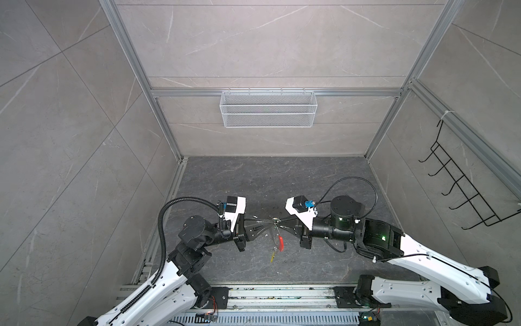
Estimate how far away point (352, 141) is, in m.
1.187
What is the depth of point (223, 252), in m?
0.862
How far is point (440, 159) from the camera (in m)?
0.773
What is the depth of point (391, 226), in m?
0.453
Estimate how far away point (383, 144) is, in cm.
115.8
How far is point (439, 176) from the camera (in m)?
0.782
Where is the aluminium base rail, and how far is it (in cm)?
(241, 297), 76.4 cm
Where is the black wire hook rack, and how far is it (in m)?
(450, 166), 0.734 m
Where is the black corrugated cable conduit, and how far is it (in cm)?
(184, 198), 42.8 cm
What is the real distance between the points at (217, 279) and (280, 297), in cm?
26.2
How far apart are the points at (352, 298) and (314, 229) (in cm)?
46.2
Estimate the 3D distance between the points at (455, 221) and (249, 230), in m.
0.759
